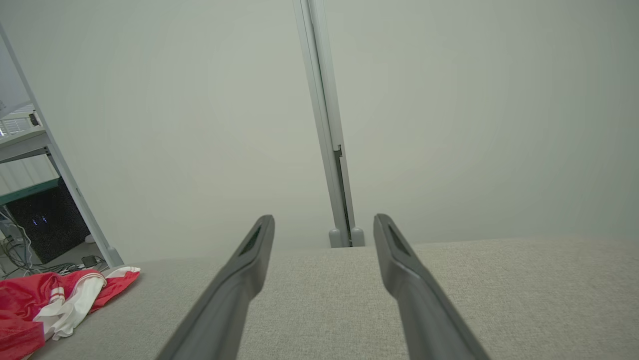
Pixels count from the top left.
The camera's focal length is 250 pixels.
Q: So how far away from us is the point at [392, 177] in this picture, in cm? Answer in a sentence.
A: Measured from the camera, the point at [392, 177] is 68.3cm away.
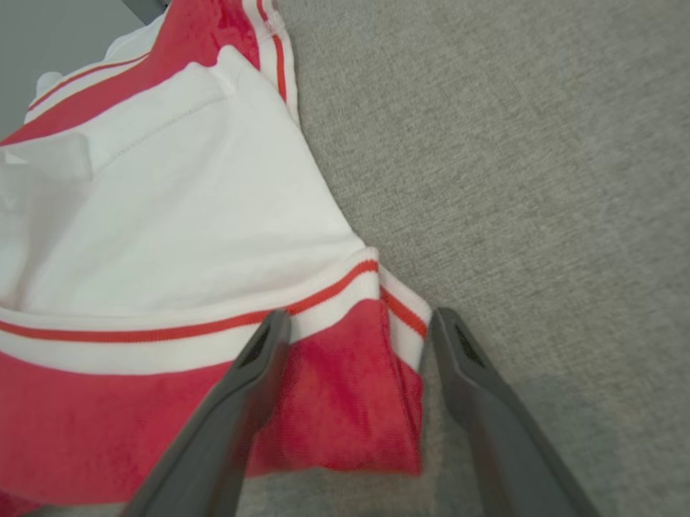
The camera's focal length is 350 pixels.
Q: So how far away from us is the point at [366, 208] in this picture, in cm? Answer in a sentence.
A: Measured from the camera, the point at [366, 208] is 10.8cm away.
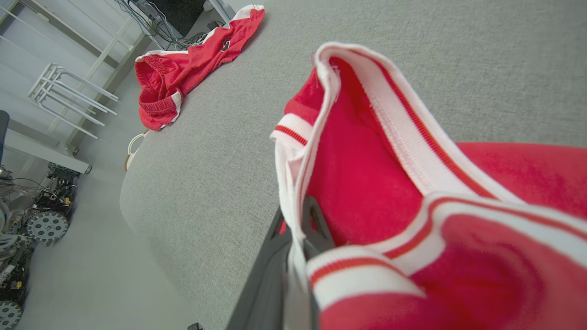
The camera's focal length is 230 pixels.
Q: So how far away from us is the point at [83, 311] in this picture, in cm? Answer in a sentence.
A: Measured from the camera, the point at [83, 311] is 124.4cm away.
